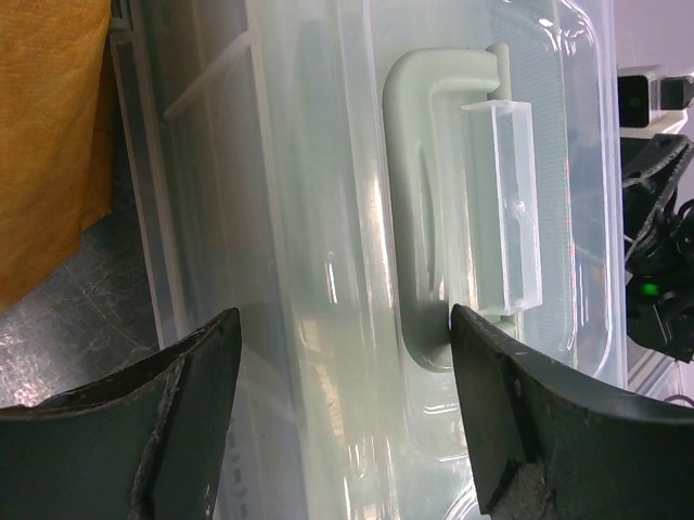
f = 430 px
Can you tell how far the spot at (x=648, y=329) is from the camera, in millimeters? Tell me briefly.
The spot at (x=648, y=329) sits 371 mm from the camera.
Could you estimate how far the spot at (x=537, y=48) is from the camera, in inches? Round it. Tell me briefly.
The depth of the spot at (x=537, y=48) is 7 in.
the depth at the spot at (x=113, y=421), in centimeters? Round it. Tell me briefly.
The z-distance from the camera to the spot at (x=113, y=421) is 7 cm.
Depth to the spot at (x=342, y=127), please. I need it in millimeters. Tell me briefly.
The spot at (x=342, y=127) lies at roughly 120 mm from the camera.
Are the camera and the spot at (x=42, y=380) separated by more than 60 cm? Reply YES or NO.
NO
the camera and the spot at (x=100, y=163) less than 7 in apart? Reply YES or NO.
NO
